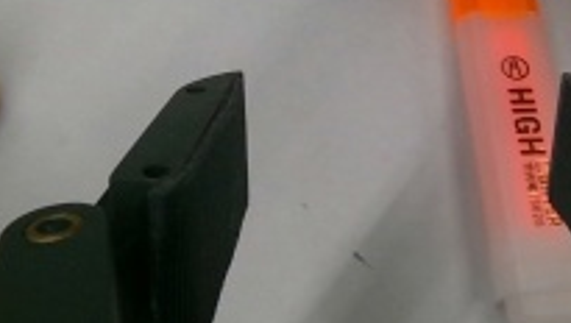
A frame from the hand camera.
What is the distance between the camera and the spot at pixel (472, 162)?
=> It's 15.4 centimetres away.
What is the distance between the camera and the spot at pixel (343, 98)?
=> It's 16.3 centimetres away.
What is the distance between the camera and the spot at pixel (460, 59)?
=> It's 15.8 centimetres away.
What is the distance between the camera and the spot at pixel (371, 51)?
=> It's 16.8 centimetres away.
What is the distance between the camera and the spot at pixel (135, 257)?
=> It's 7.4 centimetres away.
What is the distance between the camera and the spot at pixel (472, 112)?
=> It's 15.2 centimetres away.
